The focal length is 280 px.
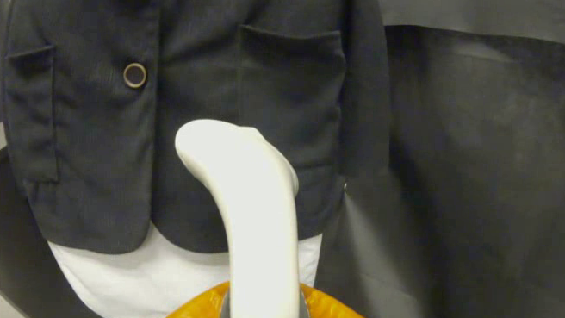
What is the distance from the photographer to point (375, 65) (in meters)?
0.291

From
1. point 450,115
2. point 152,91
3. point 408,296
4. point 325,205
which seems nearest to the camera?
point 152,91

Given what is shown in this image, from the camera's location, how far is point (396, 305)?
66.2 centimetres

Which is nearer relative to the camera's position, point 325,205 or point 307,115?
point 307,115

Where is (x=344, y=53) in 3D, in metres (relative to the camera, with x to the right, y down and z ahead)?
(0.070, -0.136, 0.285)

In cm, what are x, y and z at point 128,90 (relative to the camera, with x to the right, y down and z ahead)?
(-13.7, -7.3, 21.6)

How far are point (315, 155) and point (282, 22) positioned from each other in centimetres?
15.7

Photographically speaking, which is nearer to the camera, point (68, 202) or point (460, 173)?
point (68, 202)

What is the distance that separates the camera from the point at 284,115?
264 millimetres

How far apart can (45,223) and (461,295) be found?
31.01 inches

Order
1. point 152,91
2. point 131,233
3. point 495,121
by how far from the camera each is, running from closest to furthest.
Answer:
point 152,91, point 131,233, point 495,121

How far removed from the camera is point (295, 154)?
278 mm

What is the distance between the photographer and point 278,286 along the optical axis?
10.9cm

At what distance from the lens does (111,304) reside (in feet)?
0.909

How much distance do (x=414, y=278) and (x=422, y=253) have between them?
3.91 inches

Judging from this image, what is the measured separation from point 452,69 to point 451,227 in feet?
1.186

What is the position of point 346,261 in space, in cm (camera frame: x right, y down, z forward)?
(22.0, 39.1, 85.8)

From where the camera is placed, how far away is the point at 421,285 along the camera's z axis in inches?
22.80

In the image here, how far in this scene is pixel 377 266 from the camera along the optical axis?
72.6cm

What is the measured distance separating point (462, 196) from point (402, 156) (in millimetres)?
182

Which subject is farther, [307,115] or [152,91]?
[307,115]

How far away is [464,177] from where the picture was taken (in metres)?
0.442

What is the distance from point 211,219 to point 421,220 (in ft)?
1.636
